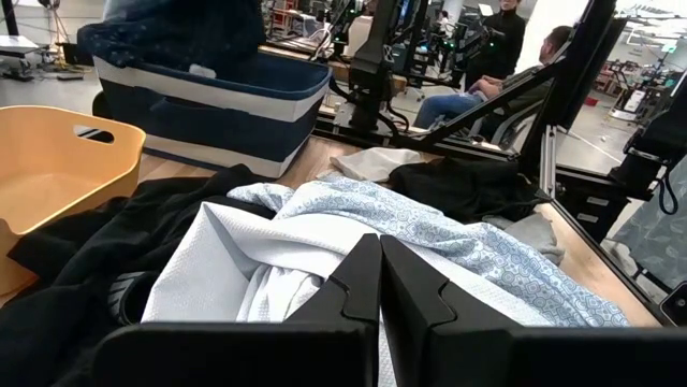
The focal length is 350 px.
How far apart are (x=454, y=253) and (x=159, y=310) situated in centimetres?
18.3

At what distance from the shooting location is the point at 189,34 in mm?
547

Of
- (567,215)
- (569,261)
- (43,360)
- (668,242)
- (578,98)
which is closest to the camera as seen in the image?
(43,360)

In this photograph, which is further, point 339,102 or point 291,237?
point 339,102

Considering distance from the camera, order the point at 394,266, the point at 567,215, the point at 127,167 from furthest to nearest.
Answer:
the point at 567,215, the point at 127,167, the point at 394,266

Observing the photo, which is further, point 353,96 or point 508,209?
point 353,96

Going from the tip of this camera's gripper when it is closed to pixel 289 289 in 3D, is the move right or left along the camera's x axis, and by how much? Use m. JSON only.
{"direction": "left", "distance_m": 0.043}

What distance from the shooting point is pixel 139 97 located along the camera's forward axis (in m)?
0.453

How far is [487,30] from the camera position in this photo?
2.121m

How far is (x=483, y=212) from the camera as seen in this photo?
0.557m

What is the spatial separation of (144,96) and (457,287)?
0.498 metres

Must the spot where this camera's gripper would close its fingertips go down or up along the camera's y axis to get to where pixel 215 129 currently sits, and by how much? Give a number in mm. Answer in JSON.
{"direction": "up", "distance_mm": 110}

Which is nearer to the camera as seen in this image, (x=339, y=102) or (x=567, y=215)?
(x=567, y=215)

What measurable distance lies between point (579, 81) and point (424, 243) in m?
0.687

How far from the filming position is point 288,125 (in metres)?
0.457

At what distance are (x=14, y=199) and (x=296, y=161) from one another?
367 mm

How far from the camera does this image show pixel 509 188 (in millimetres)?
616

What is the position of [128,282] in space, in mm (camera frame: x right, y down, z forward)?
(-151, 59, 239)

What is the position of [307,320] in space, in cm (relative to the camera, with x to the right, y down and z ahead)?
(-0.6, 2.1, 5.8)

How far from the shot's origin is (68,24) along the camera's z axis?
3.525 metres

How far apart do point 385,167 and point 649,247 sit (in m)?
3.258

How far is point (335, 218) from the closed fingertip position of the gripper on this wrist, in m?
0.135

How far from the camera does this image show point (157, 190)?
1.110 feet

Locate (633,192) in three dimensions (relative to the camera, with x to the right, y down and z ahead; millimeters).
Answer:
(701, -9, 837)

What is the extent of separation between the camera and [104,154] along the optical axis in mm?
396

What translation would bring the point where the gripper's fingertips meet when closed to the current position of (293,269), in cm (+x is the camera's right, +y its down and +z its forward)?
(-4.3, 2.6, 10.8)

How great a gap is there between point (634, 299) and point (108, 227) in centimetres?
58.4
